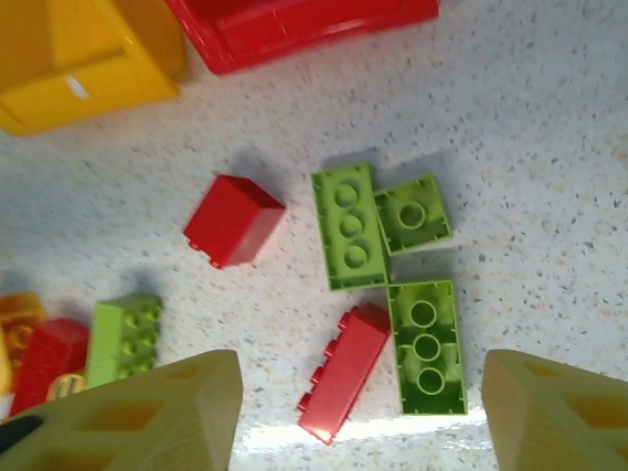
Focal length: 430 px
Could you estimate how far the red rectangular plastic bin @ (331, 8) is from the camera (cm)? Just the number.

19.9

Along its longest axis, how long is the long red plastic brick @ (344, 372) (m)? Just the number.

0.069

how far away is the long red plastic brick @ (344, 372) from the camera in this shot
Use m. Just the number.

0.205

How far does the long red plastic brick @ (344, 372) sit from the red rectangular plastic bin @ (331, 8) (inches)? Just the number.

6.7

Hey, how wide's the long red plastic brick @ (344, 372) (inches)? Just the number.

0.8

